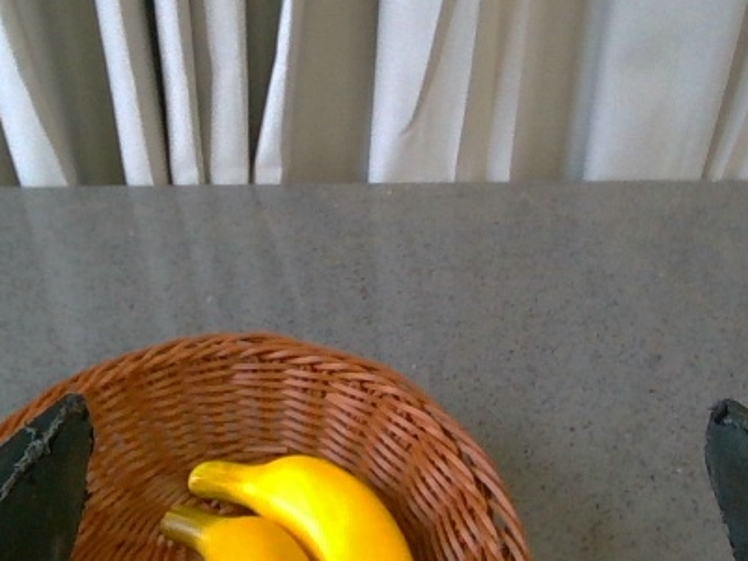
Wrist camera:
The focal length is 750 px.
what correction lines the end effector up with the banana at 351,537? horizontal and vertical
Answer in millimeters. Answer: 3 left, 176 down
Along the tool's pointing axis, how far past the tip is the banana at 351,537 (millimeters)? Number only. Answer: 122
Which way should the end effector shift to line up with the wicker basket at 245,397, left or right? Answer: left
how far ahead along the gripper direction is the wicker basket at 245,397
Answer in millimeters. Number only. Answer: 209
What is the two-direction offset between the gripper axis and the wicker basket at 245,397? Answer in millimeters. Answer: 55 left, 179 down
